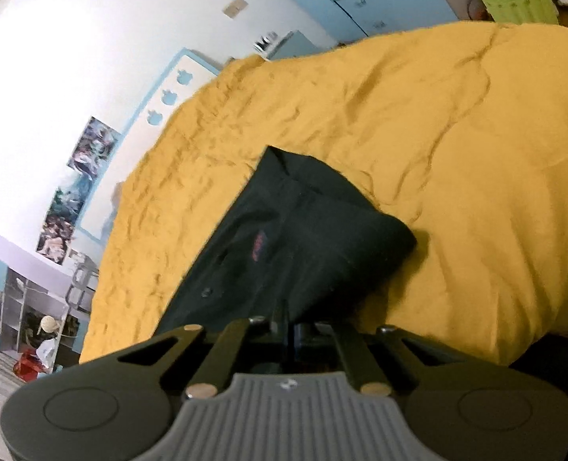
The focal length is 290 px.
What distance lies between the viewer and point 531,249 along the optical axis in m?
0.080

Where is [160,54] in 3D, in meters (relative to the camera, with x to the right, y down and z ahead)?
(-0.849, -1.199, 1.640)

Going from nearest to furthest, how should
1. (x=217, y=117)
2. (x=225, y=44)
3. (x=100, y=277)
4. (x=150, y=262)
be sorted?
1. (x=150, y=262)
2. (x=217, y=117)
3. (x=100, y=277)
4. (x=225, y=44)

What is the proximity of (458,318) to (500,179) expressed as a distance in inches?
2.52

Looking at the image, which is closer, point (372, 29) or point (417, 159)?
point (417, 159)

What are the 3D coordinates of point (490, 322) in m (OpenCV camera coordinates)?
(0.075, 0.033, 0.085)

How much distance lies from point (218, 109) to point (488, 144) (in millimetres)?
1254

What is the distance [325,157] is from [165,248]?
492 millimetres

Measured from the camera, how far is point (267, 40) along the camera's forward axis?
5.269 feet

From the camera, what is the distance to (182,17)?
5.138 ft

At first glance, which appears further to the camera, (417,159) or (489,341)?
(417,159)

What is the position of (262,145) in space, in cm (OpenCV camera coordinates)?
(-3.5, -13.6, 46.3)

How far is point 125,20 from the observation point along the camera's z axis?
144.1 centimetres

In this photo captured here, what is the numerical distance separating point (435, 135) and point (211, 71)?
6.383 ft

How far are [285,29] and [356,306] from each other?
2251 mm

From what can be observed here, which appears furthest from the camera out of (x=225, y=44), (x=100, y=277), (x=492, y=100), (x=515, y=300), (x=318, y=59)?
(x=225, y=44)

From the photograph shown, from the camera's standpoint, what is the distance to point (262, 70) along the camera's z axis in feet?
3.041

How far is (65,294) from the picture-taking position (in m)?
1.942

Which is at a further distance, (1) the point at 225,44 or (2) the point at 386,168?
(1) the point at 225,44

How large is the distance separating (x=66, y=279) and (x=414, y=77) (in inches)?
109.50

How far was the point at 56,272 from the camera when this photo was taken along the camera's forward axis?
6.571 feet

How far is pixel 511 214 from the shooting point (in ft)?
0.301

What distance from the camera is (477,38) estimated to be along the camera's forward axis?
178 millimetres
